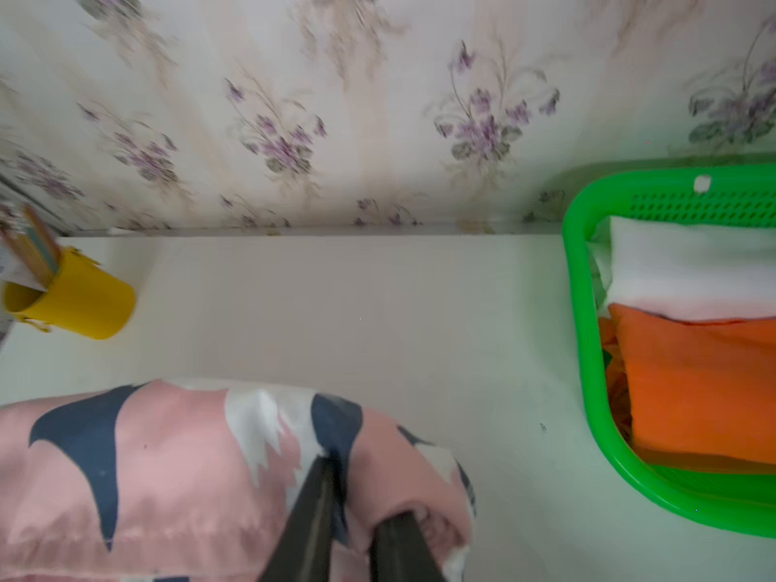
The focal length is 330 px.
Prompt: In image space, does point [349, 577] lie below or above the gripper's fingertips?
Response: below

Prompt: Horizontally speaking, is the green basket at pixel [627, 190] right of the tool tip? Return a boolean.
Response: true

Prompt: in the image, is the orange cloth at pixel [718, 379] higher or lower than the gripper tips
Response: higher

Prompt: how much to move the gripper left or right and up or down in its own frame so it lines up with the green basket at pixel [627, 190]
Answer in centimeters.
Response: right: 28.3 cm and up: 2.5 cm

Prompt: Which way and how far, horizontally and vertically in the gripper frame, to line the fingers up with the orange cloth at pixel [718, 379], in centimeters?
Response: right: 29.2 cm and down: 8.3 cm

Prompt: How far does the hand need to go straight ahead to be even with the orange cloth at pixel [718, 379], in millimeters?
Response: 137 mm

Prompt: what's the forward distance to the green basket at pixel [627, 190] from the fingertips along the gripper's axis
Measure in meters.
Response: 0.271 m

